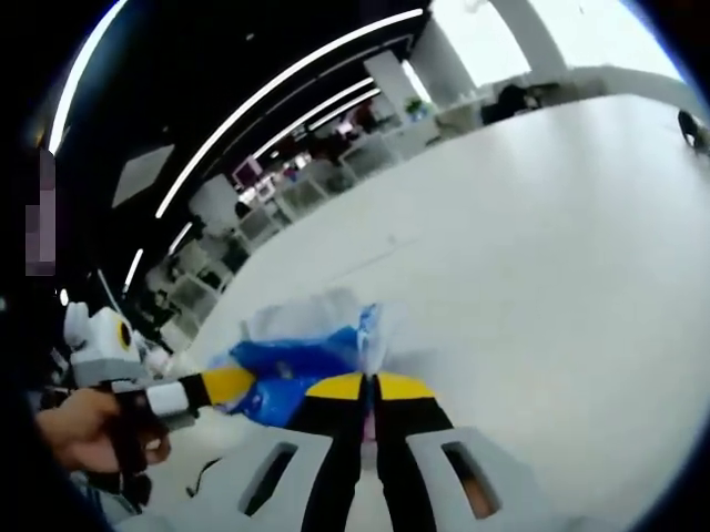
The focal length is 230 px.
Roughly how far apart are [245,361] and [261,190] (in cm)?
357.5

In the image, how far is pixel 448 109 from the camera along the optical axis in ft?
7.726

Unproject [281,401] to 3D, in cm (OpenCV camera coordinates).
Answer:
(-6.0, 9.4, 14.1)

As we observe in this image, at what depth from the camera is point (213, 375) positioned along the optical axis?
0.139 meters

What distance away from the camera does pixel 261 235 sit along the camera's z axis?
8.744 feet

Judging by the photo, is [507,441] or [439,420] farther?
[507,441]

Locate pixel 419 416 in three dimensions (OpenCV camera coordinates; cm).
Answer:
(1.8, 5.0, 6.8)

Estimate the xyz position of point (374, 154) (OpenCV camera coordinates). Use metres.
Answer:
(0.076, -1.050, 1.961)

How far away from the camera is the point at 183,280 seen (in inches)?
61.32

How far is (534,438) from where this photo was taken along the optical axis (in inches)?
3.45

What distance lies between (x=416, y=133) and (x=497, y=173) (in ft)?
9.922

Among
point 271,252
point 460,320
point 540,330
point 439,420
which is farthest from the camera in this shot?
point 271,252

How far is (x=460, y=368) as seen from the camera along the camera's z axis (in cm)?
16.0

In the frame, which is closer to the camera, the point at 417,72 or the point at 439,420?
the point at 439,420

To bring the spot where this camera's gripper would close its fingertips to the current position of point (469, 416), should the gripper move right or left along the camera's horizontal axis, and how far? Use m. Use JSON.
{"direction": "right", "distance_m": 0.060}

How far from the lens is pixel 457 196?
37.7 centimetres

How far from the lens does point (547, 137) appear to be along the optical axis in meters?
0.372

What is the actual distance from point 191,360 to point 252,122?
5.331 metres

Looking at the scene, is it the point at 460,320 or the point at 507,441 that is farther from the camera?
the point at 460,320

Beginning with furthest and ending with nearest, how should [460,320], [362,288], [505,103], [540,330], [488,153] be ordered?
[505,103]
[488,153]
[362,288]
[460,320]
[540,330]

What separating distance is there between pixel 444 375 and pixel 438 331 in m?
0.045

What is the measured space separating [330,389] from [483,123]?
2.734 m

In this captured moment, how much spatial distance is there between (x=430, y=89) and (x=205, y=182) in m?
5.495

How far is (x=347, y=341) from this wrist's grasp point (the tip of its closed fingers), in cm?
2.6

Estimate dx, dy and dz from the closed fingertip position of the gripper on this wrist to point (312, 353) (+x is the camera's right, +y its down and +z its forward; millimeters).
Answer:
(-46, -2, 15)

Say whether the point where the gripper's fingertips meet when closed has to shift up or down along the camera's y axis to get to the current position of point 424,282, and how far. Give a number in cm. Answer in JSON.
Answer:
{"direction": "up", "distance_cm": 4.1}

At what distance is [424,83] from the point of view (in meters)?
4.013
